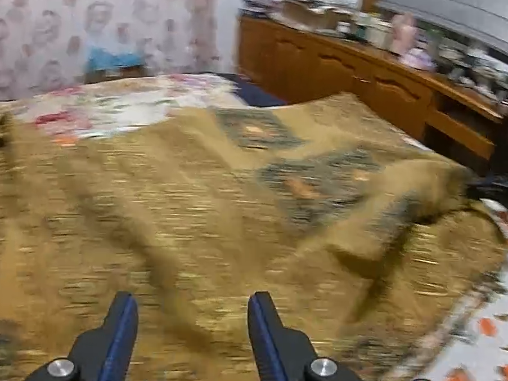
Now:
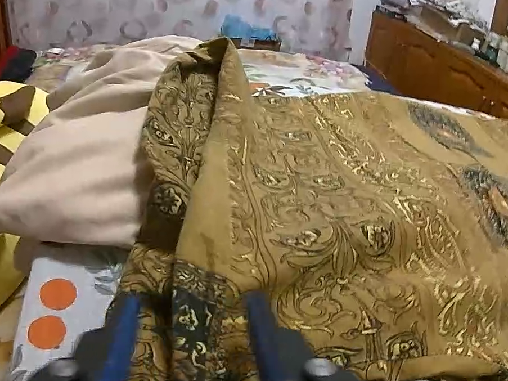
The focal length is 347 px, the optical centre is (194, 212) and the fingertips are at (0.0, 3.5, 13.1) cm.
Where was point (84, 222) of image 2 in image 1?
out of view
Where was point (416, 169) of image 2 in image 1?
[202, 185]
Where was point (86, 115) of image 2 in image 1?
out of view
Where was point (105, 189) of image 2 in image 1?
out of view
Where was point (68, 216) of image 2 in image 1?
out of view
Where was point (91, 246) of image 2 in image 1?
out of view
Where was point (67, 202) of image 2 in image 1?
out of view
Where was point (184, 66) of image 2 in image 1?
out of view
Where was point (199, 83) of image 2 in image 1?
out of view
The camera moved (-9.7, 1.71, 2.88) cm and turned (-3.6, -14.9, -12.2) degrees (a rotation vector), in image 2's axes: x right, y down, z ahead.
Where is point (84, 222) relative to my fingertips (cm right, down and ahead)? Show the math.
Match in image 1: out of view, so can't triangulate
Depth by eye ≈ 18.4 cm
Right of the camera ≈ -6.0 cm
Down from the camera ≈ 0.6 cm
Offset = (right, down, depth) - fingertips = (-6.0, 0.6, 18.4) - (0.0, 3.5, 13.1) = (-6.0, -2.9, 5.3) cm
Between the fingers? no
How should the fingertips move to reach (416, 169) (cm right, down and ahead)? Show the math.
Match in image 1: (202, 185)
Lens distortion: too large to triangulate
Depth by eye ≈ 24.3 cm
Right of the camera ≈ 18.3 cm
Down from the camera ≈ -3.5 cm
Offset = (right, down, depth) - fingertips = (18.3, -3.5, 24.3) - (0.0, 3.5, 13.1) = (18.3, -7.0, 11.2) cm
Between the fingers? no
